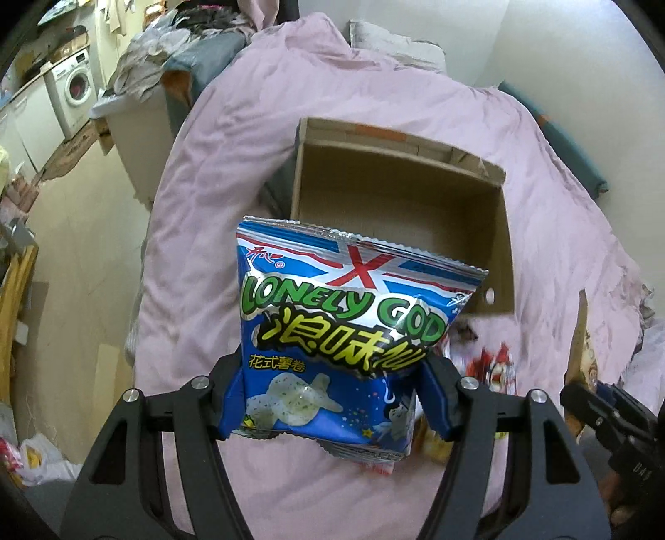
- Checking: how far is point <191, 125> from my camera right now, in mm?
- about 330mm
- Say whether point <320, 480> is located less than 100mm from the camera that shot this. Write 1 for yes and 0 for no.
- 0
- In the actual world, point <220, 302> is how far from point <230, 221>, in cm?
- about 12.5cm
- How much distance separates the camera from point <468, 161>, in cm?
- about 37.4cm
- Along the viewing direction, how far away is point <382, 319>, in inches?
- about 3.3in
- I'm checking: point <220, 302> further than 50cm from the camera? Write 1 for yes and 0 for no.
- 0
